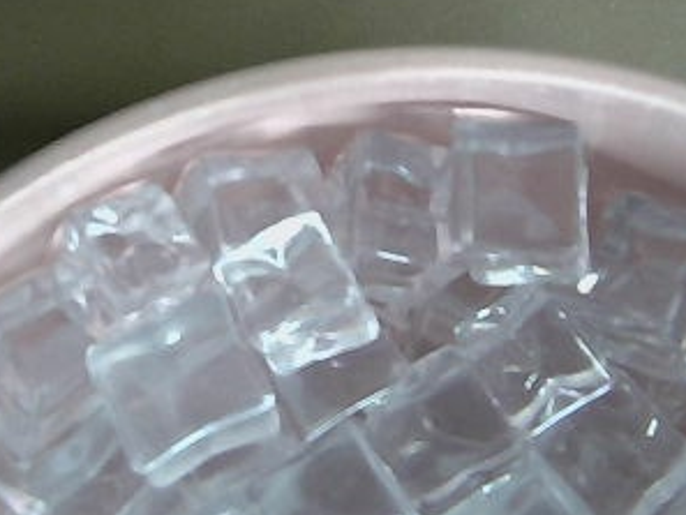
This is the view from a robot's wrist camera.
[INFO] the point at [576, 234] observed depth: 18 centimetres
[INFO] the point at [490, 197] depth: 17 centimetres
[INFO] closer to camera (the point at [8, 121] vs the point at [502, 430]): the point at [502, 430]
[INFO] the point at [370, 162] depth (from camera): 18 centimetres
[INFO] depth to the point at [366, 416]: 18 centimetres
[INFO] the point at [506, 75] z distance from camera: 13 centimetres
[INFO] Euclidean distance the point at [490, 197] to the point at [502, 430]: 4 centimetres
